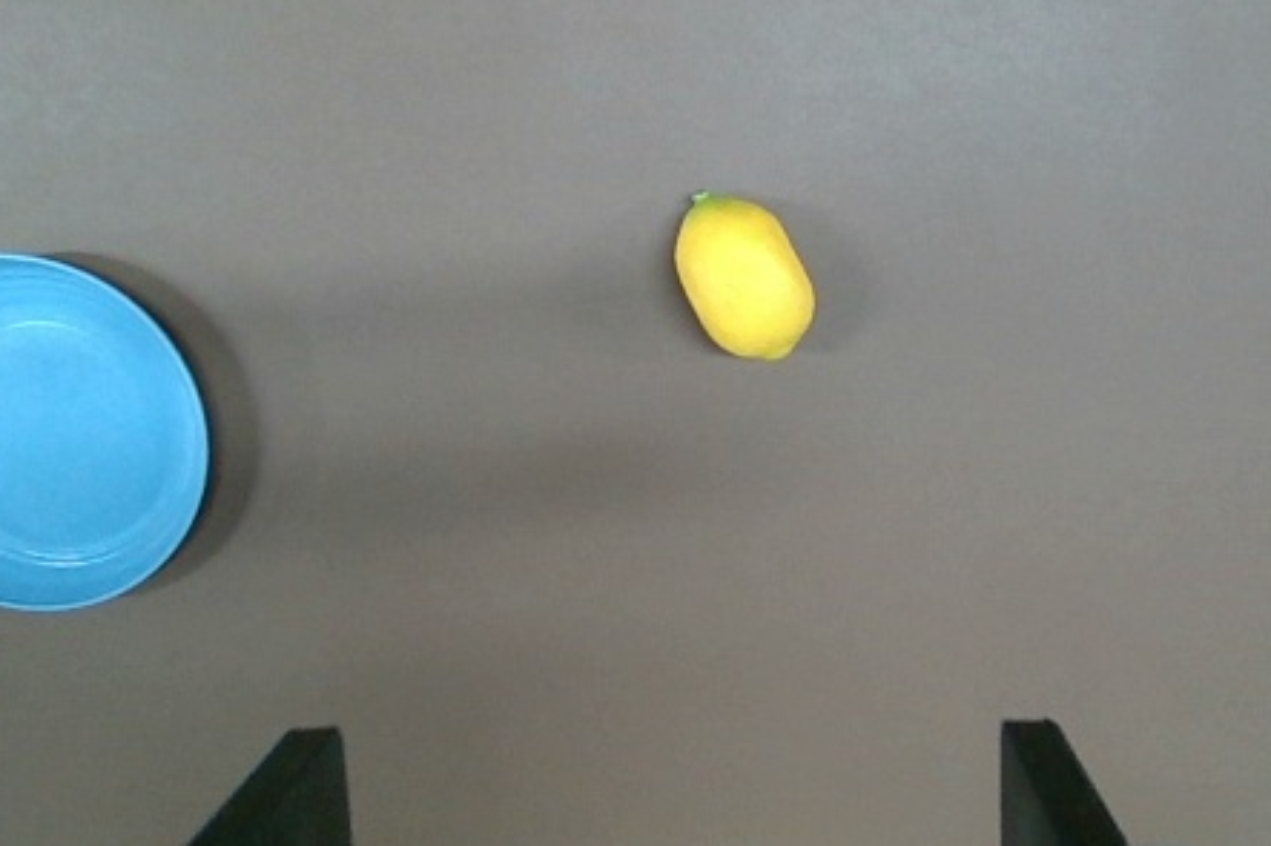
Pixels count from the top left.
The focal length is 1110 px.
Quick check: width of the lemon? The breadth of the lemon is about 59 mm.
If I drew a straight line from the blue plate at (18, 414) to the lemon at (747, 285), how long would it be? A string stretched from the blue plate at (18, 414) to the lemon at (747, 285) would measure 408 mm.
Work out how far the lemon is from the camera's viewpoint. The z-distance from the camera to the lemon is 548 mm.
